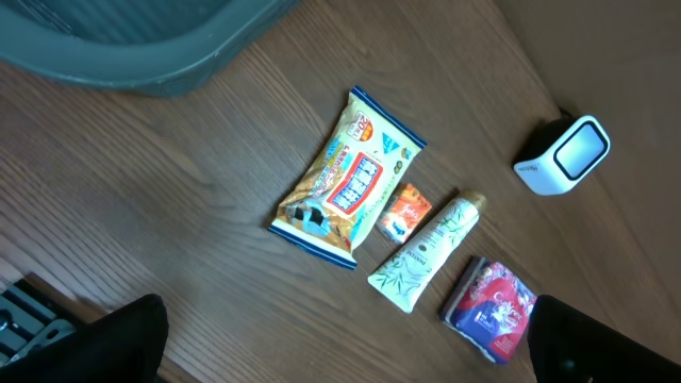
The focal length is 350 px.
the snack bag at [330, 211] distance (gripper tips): 0.368 meters.
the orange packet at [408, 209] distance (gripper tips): 0.413 meters.
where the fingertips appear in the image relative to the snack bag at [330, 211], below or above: Below.
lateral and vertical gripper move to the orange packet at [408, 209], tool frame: 0.094 meters to the right and 0.168 meters down.
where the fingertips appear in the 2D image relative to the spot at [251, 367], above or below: Above.
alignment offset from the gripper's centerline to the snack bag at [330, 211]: 0.016 meters to the left and 0.154 meters down.
